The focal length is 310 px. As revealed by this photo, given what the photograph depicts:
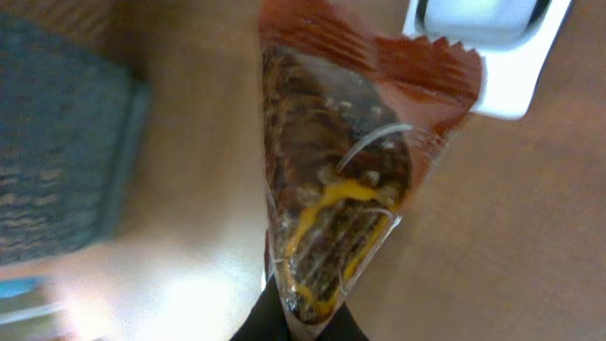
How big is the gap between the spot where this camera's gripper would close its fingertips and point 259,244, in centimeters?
27.1

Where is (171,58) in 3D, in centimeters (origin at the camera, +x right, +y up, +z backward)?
(-21.8, 18.8, -51.8)

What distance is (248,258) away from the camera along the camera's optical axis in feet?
1.198

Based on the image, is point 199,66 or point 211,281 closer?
point 211,281

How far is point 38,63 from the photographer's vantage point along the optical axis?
0.420m

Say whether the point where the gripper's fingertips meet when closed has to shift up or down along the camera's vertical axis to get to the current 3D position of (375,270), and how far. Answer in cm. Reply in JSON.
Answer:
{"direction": "down", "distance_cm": 5.6}

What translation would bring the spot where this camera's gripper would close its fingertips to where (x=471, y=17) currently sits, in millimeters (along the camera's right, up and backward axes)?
(108, 130, -96)

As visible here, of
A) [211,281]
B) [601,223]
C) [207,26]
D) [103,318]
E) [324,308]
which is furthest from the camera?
[103,318]

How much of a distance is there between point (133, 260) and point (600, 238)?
58.3 centimetres

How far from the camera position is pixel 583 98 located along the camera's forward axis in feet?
0.675

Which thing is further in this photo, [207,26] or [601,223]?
[207,26]

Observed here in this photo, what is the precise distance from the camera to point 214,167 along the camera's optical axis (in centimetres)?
41.9

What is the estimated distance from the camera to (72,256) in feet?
2.170

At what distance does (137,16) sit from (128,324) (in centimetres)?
57.5

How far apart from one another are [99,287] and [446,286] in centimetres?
61.0

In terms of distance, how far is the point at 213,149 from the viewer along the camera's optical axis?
42.5cm

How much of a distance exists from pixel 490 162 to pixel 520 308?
10.5 centimetres

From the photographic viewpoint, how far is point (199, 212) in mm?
427

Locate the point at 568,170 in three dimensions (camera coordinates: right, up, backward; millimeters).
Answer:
(182, 0, -206)

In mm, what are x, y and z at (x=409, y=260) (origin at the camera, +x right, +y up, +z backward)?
(93, -77, -260)

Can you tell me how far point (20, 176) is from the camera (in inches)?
17.49

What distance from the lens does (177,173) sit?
18.42 inches

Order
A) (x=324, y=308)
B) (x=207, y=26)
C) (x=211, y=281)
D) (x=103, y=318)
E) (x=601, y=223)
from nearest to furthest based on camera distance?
(x=324, y=308), (x=601, y=223), (x=211, y=281), (x=207, y=26), (x=103, y=318)

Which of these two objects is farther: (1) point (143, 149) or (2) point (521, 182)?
(1) point (143, 149)

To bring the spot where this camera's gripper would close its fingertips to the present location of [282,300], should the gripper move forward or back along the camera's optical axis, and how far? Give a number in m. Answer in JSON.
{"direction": "back", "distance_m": 0.025}

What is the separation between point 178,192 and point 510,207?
1.353 feet

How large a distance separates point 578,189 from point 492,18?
127 millimetres
